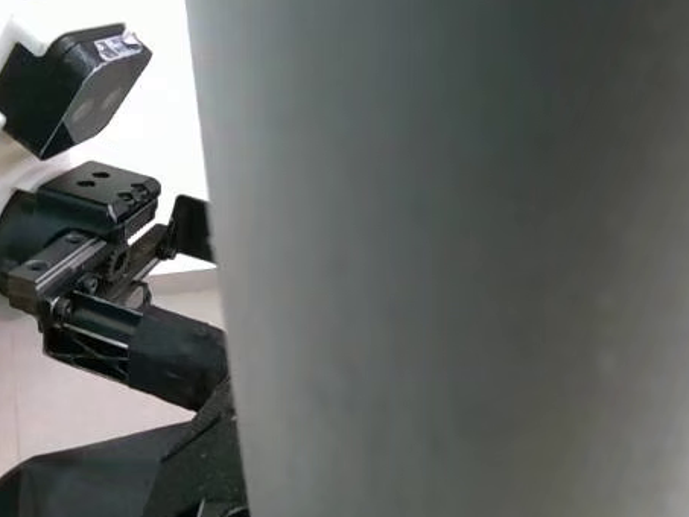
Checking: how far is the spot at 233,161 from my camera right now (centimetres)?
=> It's roughly 5.3 centimeters from the lens.
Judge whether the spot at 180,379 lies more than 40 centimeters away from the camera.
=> No.
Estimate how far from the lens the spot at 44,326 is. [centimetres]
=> Approximately 18.2 centimeters.
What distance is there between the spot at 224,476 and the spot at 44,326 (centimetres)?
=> It's about 13.5 centimeters.
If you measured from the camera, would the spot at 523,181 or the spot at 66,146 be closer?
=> The closer one is the spot at 523,181.
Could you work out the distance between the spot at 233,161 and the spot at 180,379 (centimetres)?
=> Estimated: 13.6 centimeters.
